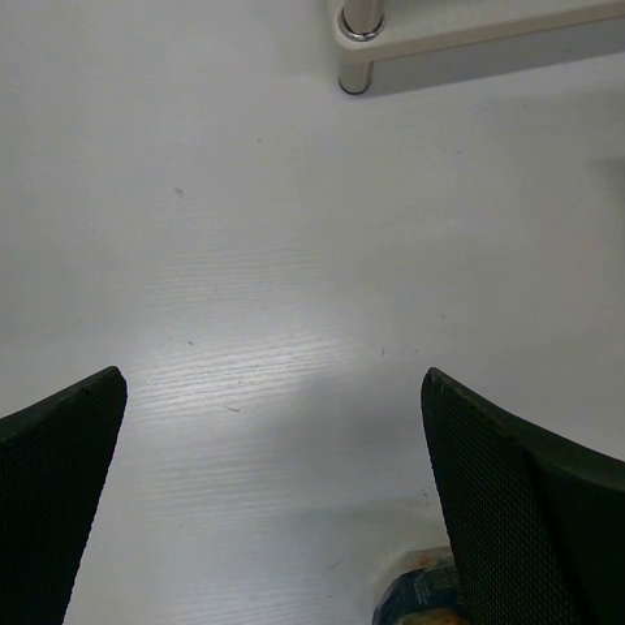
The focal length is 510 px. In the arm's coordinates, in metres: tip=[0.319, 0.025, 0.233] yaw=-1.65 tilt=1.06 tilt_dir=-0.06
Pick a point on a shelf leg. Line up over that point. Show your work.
Shelf leg: at (360, 26)
Where the gripper would land: (295, 394)
Gap right in the image ≈ 0.043 m
Gap up in the image ≈ 0.228 m
Image right, in the arm's axes = (cos(yaw), sin(yaw)) = (cos(-1.65), sin(-1.65)) = (-0.079, -0.997)
Image up, in the arm's axes = (-sin(yaw), cos(yaw)) = (0.997, -0.079)
Move = gap right × image right + gap up × image up = 0.043 × (-0.079, -0.997) + 0.228 × (0.997, -0.079) = (0.224, -0.061) m
New position = tip + move = (0.319, 0.025) + (0.224, -0.061) = (0.543, -0.036) m
Length of the move = √(0.224² + (-0.061)²) = 0.232 m
Lined up before moving (within 0.02 m)? 0.232 ≥ 0.02, so no
